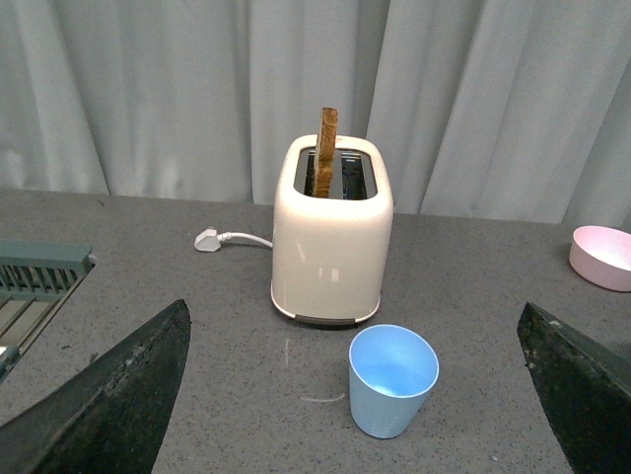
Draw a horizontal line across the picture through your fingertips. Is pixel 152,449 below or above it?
below
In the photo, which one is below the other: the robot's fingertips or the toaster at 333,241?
the robot's fingertips
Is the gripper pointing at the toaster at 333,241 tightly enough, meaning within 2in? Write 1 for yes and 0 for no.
0
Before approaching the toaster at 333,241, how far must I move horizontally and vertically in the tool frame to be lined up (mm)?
10mm right; 137mm down
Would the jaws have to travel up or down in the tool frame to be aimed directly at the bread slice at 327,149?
down
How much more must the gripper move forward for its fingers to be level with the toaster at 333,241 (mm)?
277mm
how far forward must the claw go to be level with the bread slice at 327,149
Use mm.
308mm
